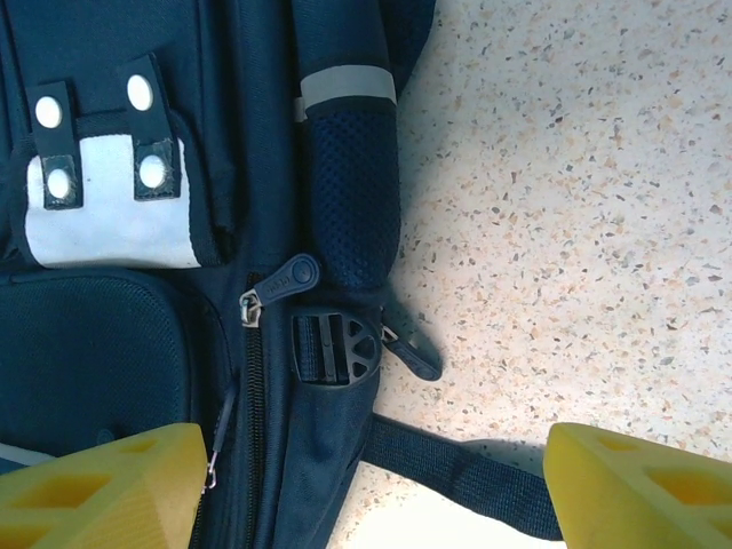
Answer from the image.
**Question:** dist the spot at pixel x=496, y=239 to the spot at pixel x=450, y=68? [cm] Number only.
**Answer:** 8.0

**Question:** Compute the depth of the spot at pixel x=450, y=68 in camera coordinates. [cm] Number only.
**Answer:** 20.0

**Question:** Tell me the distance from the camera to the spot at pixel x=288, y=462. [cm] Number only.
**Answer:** 18.0

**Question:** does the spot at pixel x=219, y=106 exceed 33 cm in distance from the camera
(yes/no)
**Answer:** no

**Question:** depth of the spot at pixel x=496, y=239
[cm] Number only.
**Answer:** 19.4

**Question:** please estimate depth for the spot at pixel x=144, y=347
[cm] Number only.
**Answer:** 19.2

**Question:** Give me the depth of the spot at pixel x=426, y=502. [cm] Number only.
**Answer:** 21.4

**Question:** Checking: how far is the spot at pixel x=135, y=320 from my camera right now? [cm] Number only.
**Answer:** 19.3

